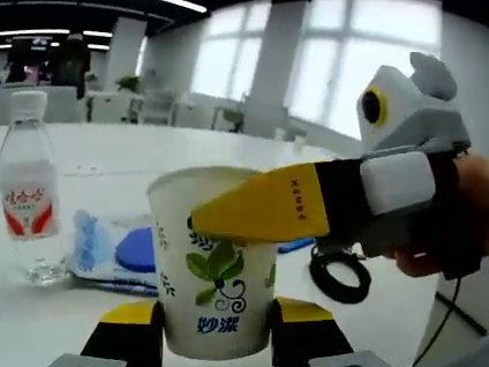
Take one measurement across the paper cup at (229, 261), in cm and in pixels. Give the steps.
Actual size ≈ 5.1 cm
Endpoints: (157, 269), (275, 256)
Size in the image = √((275 − 157)² + (269 − 256)²) = 119 px
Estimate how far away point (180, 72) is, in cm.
454.3
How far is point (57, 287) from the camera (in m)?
0.195
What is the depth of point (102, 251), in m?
0.250
